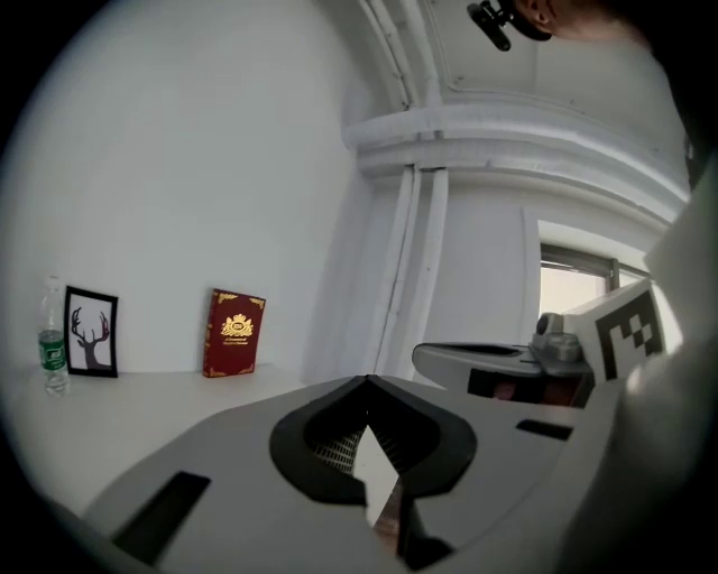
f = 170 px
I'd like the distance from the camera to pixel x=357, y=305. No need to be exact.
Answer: ~44in
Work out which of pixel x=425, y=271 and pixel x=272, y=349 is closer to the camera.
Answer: pixel x=272, y=349
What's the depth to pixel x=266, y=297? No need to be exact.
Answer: ~24in
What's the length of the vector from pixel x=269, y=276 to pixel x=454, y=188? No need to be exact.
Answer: ~47in
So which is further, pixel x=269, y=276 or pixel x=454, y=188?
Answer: pixel x=454, y=188
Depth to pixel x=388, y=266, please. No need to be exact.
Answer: ~34in
